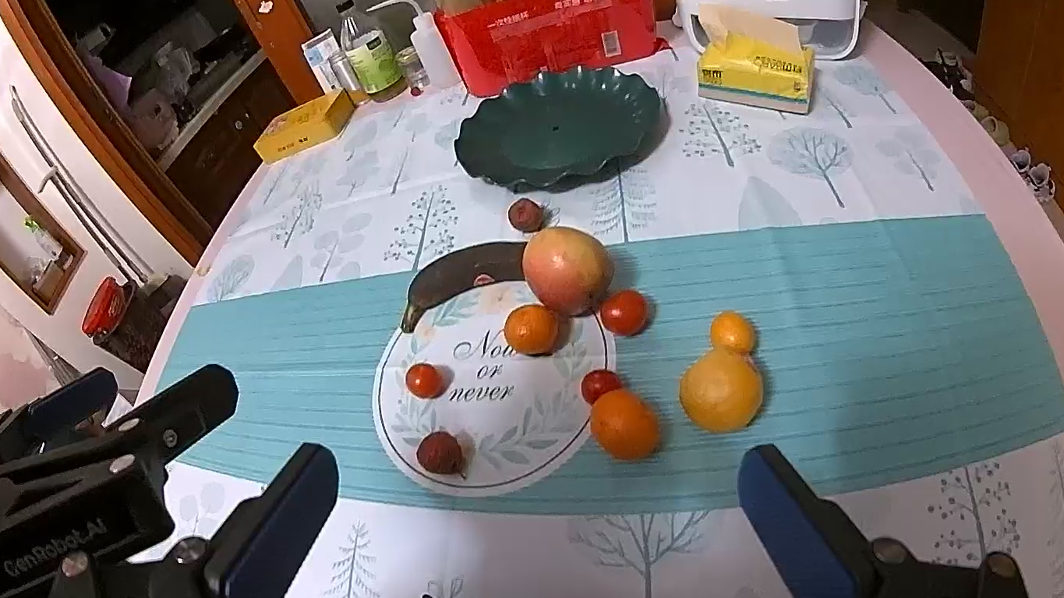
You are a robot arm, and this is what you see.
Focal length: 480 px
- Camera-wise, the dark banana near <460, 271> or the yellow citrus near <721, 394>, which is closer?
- It's the yellow citrus.
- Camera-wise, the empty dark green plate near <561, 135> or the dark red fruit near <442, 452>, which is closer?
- It's the dark red fruit.
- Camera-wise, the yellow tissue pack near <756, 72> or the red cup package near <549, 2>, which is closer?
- It's the yellow tissue pack.
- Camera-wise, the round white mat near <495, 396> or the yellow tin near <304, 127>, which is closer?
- It's the round white mat.
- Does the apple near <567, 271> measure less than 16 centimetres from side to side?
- Yes
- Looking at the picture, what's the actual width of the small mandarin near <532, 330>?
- Roughly 4.1 centimetres.
